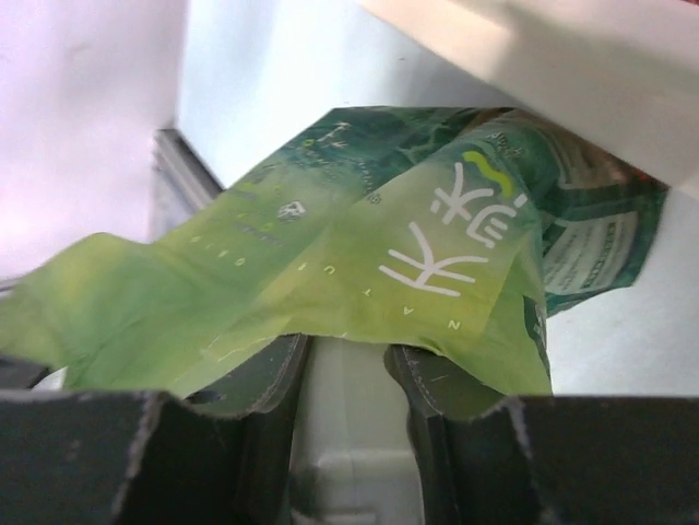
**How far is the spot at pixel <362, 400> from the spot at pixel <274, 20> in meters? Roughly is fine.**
0.46 meters

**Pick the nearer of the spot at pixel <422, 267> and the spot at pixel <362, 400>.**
the spot at pixel <362, 400>

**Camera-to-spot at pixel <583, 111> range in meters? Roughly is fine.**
0.16 meters

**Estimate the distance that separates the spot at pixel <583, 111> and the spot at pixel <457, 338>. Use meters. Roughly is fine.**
0.10 meters

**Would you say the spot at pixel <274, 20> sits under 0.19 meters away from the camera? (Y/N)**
N

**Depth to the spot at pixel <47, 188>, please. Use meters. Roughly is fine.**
0.66 meters

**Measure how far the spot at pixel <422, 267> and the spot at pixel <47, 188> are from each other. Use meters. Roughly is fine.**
0.73 meters

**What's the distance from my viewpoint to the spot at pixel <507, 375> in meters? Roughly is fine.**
0.11 meters

